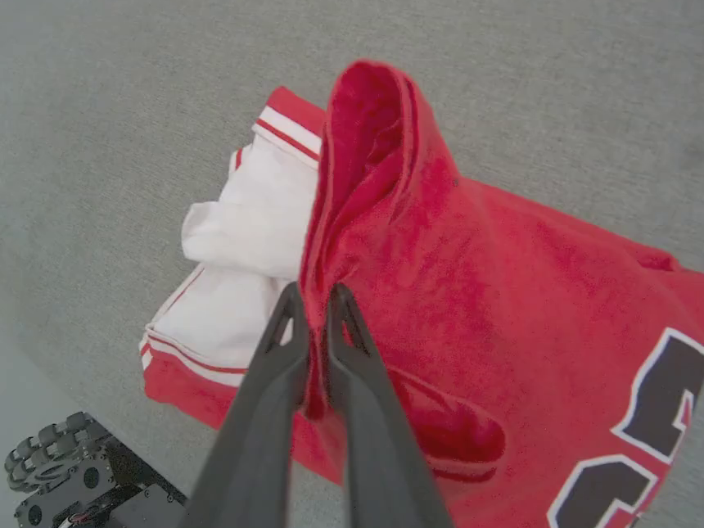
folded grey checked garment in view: no
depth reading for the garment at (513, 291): 16.2 cm
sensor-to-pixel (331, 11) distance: 26.8 cm
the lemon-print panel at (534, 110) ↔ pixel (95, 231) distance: lemon-print panel not visible
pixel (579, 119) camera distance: 21.8 cm
